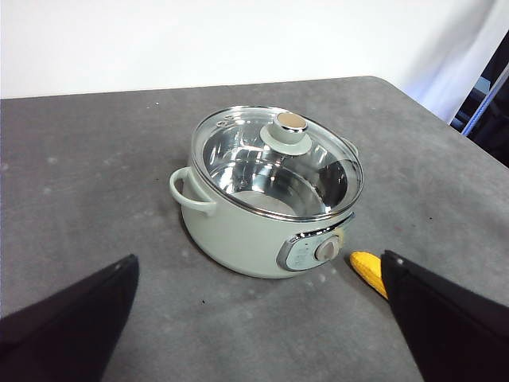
Input: how far away is the corn at (367, 269) from the pot at (238, 231)
a: 343 mm
b: 545 mm
c: 216 mm
Output: c: 216 mm
Input: The pot width?
a: 1786 mm
b: 209 mm
c: 427 mm
d: 873 mm
Output: b: 209 mm
Input: Which object lies further away from the lens, the pot or the corn?
a: the corn
b: the pot
Output: a: the corn
